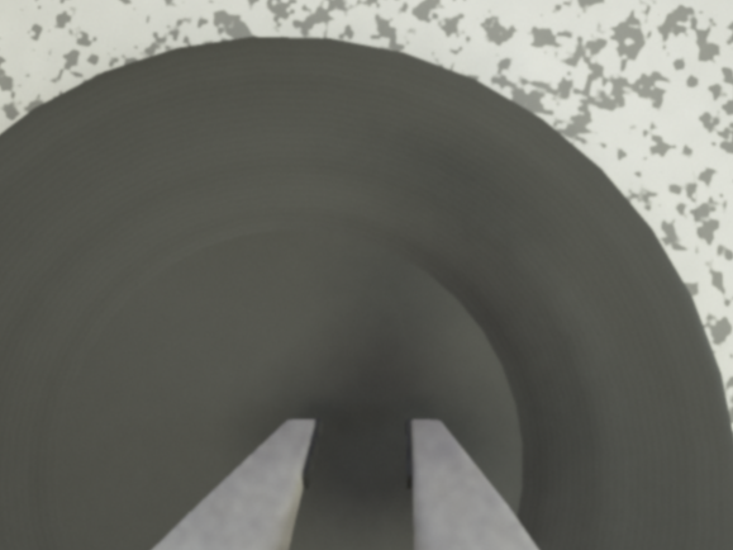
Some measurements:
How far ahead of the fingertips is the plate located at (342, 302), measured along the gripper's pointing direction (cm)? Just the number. 2.1
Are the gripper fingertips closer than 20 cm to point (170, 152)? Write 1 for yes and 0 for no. 1
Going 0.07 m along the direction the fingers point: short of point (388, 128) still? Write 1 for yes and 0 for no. 0
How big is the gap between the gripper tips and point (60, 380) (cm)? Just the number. 8.9
